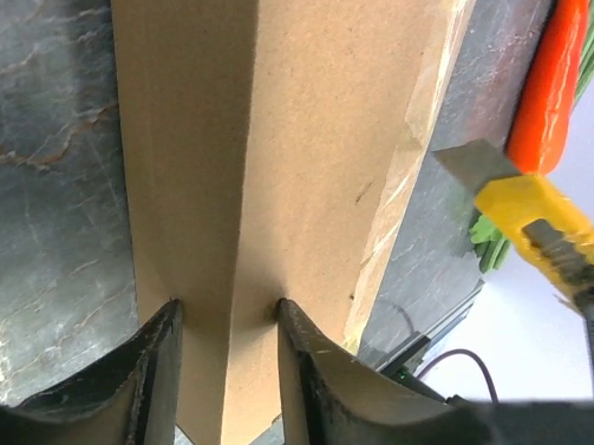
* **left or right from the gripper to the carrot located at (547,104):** right
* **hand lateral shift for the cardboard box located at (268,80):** right: 0.9 cm
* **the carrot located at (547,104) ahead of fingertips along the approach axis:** 24.5 cm
